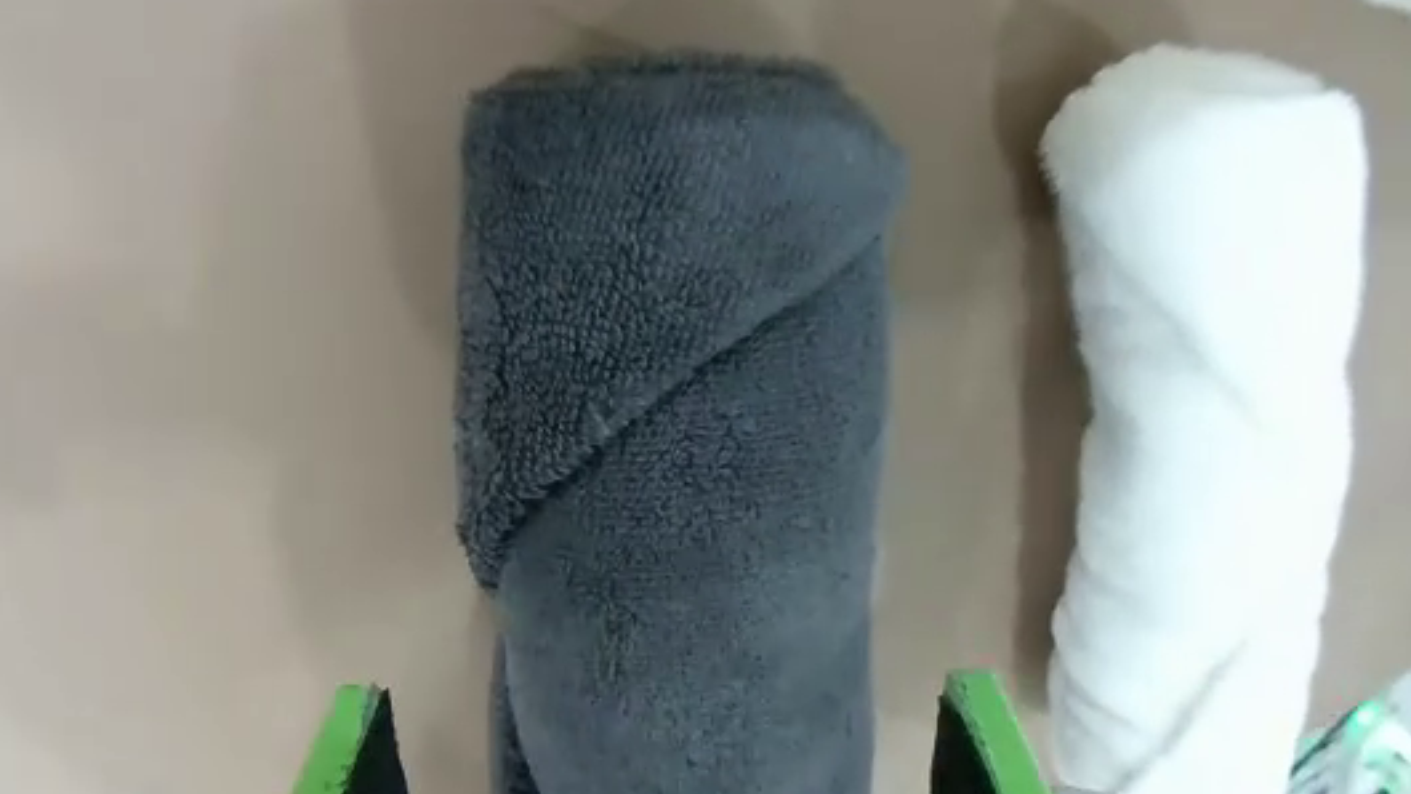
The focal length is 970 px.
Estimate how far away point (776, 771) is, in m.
0.181
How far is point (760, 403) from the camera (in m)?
0.160
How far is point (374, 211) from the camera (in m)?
0.200
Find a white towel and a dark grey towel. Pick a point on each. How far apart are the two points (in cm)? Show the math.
White towel: pixel (1207, 171), depth ≈ 17.7 cm
Dark grey towel: pixel (674, 238), depth ≈ 15.1 cm
Difference across the image ≈ 11.7 cm
Depth difference = 17.7 - 15.1 = 2.6 cm
Distance = √(difference across the image² + depth difference²) = √(11.7² + 2.6²) = 12.0 cm
